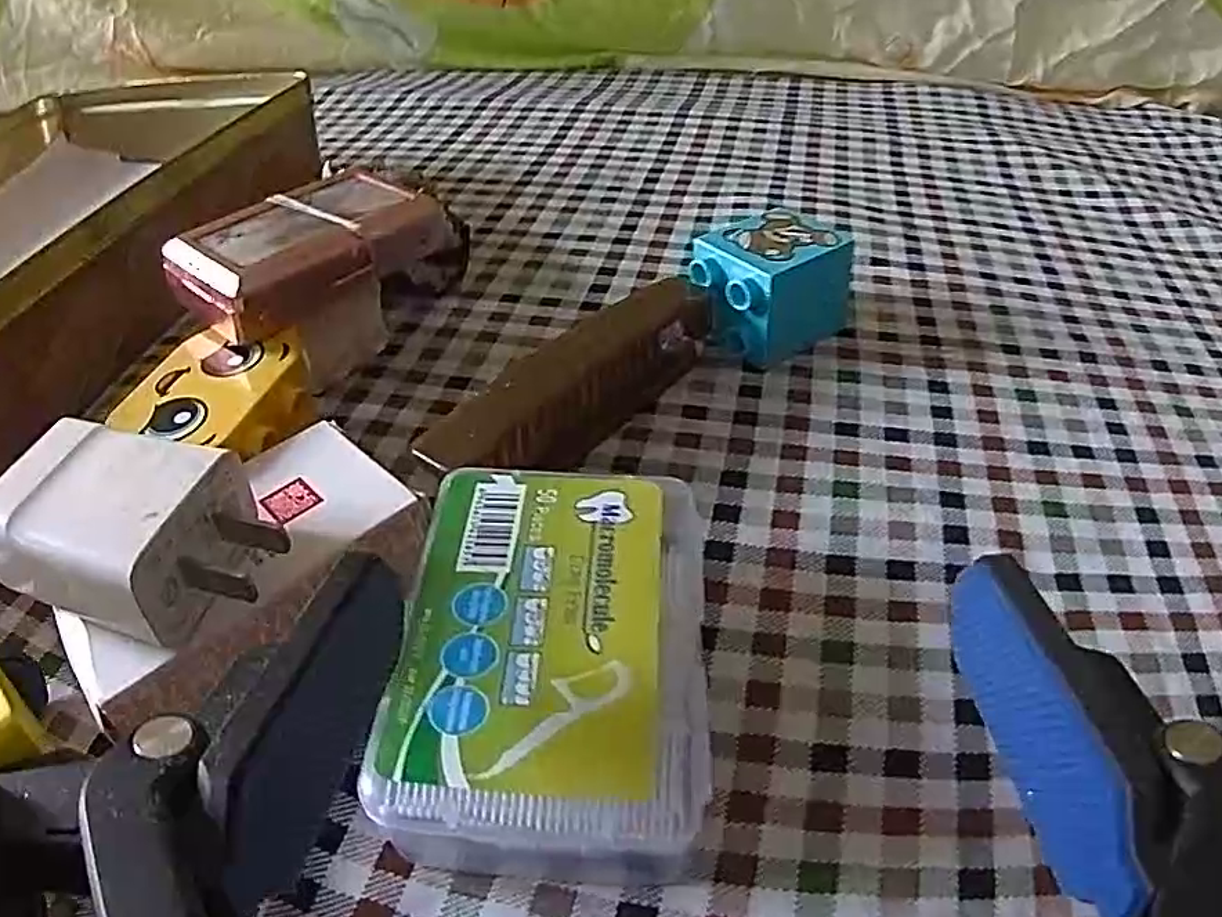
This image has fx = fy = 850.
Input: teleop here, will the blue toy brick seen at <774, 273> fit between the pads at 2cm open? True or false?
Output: False
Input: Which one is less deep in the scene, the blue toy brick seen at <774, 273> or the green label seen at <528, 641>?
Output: The green label
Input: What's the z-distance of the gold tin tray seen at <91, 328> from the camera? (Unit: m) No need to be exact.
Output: 0.22m
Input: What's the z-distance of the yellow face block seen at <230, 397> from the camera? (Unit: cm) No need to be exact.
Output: 18cm
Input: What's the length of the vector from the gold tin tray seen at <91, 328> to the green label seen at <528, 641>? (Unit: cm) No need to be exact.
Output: 19cm
